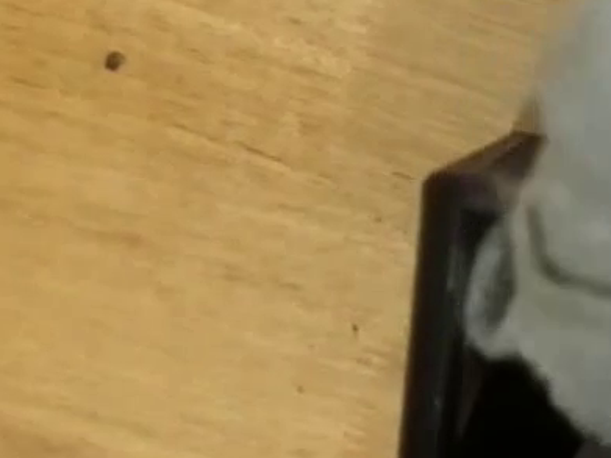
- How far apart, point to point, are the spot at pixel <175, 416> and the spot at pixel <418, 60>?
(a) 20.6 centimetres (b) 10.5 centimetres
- (b) 10.5 centimetres
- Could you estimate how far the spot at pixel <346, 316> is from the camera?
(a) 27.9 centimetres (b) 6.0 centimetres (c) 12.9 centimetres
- (a) 27.9 centimetres
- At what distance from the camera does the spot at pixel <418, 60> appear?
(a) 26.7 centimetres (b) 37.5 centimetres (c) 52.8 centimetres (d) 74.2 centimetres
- (a) 26.7 centimetres
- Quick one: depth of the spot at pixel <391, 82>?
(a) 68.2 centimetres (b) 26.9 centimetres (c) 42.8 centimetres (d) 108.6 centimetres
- (b) 26.9 centimetres
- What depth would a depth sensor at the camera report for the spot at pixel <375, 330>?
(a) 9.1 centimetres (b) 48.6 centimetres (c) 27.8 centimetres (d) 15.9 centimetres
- (c) 27.8 centimetres
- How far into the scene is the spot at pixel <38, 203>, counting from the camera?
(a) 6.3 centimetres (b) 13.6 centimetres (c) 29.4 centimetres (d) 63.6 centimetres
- (c) 29.4 centimetres
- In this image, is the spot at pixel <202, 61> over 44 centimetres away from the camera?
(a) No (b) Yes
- (a) No
